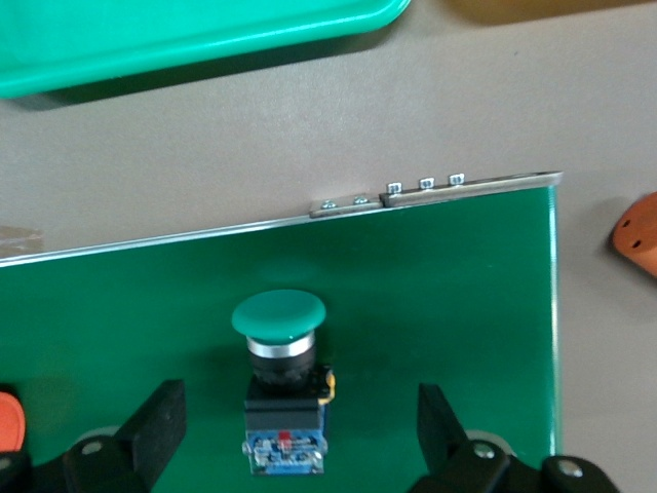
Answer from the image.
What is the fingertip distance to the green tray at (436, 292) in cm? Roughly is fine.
7cm
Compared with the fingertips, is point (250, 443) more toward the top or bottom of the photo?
bottom
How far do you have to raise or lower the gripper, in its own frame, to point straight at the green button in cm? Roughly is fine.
up 3cm
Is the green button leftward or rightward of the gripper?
left
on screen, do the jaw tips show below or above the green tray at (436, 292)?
below
